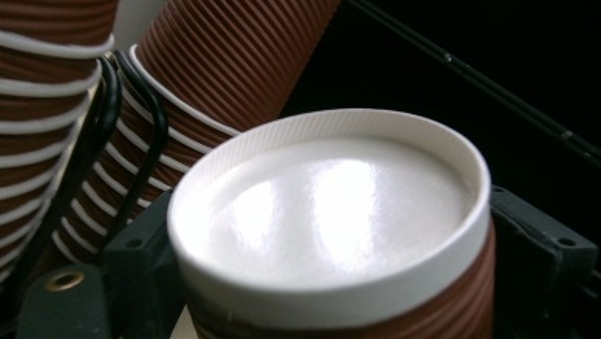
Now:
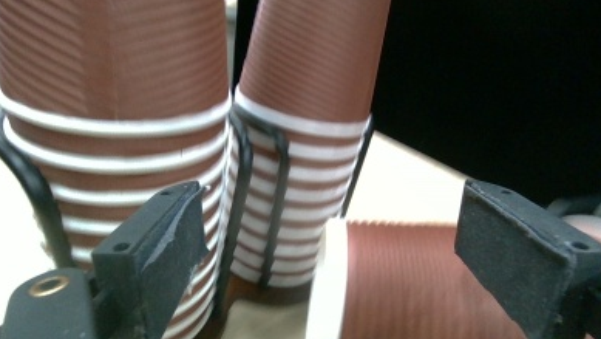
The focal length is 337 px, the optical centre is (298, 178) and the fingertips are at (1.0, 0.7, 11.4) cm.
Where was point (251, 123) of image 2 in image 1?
[133, 87]
